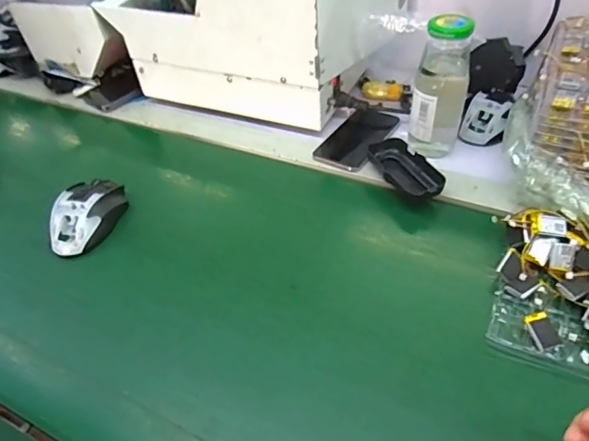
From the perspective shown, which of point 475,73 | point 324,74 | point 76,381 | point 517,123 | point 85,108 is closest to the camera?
point 76,381

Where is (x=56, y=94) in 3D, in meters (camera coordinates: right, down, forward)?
(-0.447, -0.237, 0.833)

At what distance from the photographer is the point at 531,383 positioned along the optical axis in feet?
1.168

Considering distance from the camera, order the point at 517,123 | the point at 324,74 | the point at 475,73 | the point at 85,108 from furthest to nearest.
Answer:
the point at 85,108 → the point at 475,73 → the point at 324,74 → the point at 517,123

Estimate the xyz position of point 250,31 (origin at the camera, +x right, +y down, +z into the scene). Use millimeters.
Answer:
(-58, -248, 581)

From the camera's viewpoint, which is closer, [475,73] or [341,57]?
[341,57]

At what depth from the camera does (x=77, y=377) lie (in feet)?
1.344

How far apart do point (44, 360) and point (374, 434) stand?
31.6 centimetres

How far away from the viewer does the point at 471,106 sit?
616 mm

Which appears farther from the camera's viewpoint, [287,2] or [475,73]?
[475,73]

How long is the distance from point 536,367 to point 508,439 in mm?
67

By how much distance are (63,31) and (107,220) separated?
39.4cm

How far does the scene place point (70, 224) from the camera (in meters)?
0.524

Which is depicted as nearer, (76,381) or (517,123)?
(76,381)

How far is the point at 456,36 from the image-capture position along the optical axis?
487 mm

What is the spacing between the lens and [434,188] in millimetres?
507

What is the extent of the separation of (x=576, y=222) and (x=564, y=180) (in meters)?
0.044

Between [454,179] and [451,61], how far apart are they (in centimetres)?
13.8

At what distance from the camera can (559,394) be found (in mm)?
345

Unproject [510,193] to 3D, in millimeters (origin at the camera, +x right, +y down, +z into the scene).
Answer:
(252, -32, 522)

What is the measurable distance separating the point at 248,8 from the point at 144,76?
250 millimetres

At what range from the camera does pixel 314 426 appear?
1.155 ft

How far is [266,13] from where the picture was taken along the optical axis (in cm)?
55.2
